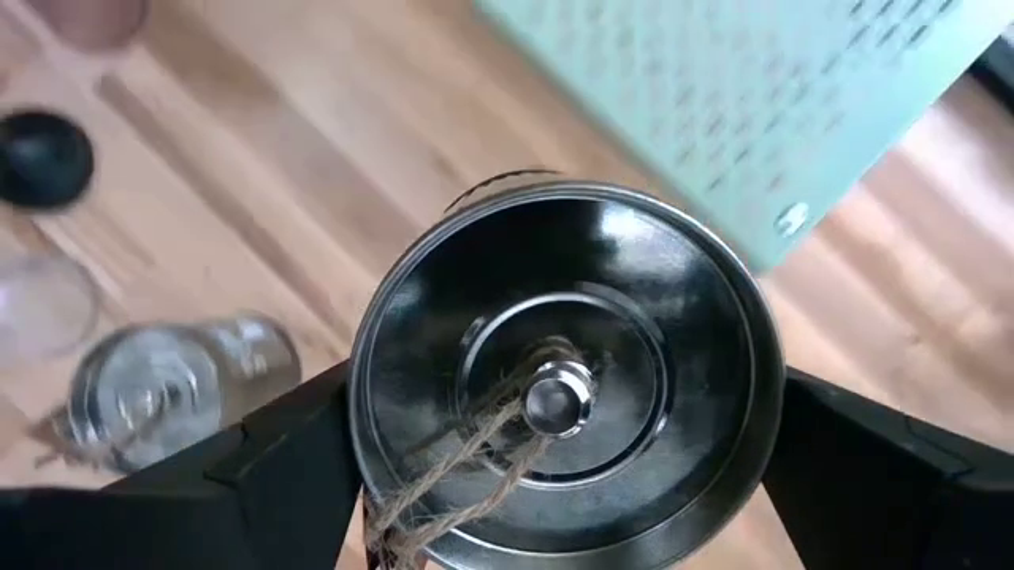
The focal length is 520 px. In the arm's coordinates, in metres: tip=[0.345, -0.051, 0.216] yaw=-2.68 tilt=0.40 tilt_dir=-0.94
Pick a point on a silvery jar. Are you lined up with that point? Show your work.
Silvery jar: at (563, 372)
Going straight down, the gripper lands at: (566, 373)
Error right in the image ≈ -0.001 m
Error up in the image ≈ 0.004 m
Image right, in the arm's axes = (cos(yaw), sin(yaw)) = (cos(-2.68), sin(-2.68)) = (-0.895, -0.445)
Image up, in the arm's axes = (-sin(yaw), cos(yaw)) = (0.445, -0.895)
Move = error right × image right + error up × image up = -0.001 × (-0.895, -0.445) + 0.004 × (0.445, -0.895) = (0.003, -0.003) m
New position = tip + move = (0.345, -0.051) + (0.003, -0.003) = (0.348, -0.054) m
Length of the move = √(0.003² + (-0.003)²) = 0.004 m
Lined up (within 0.02 m)? 0.004 < 0.02, so yes
